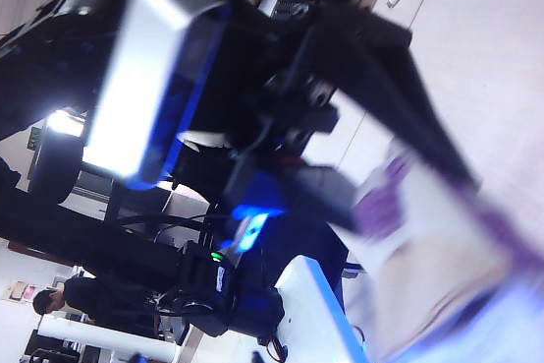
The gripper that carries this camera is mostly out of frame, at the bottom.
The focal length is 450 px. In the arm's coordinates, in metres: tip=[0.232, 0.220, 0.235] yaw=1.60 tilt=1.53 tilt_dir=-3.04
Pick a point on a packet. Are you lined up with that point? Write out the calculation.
Packet: pixel (419, 238)
Spot straight below the gripper: right of the image
Gap right in the image: about 0.022 m (measured in the arm's xy plane; from this camera angle, the point appears left of the landing spot)
Gap up in the image: about 0.047 m
Image right, in the arm's axes = (cos(yaw), sin(yaw)) = (cos(1.60), sin(1.60)) = (-0.029, 1.000)
Image up, in the arm's axes = (-sin(yaw), cos(yaw)) = (-1.000, -0.029)
Move = gap right * image right + gap up * image up = 0.022 * (-0.029, 1.000) + 0.047 * (-1.000, -0.029) = (-0.048, 0.021) m
Target = tip + move = (0.232, 0.220) + (-0.048, 0.021) = (0.184, 0.241) m
Distance to move = sqrt((-0.048)^2 + 0.021^2) = 0.052 m
Lined up (within 0.02 m)? 0.052 >= 0.02, so no
